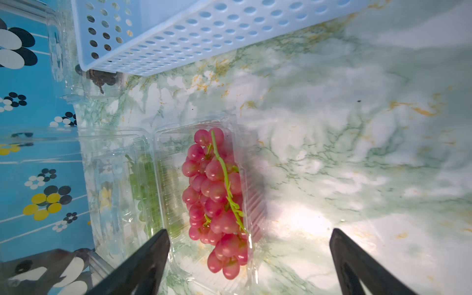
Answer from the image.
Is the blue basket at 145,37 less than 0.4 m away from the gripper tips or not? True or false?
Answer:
True
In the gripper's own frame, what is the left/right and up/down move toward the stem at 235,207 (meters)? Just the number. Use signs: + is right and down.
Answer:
(-0.010, 0.025)
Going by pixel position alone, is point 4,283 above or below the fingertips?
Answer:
Below
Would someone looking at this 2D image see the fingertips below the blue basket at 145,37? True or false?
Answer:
True
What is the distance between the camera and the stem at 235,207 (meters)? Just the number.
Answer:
0.148
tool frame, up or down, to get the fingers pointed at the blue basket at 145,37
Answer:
up
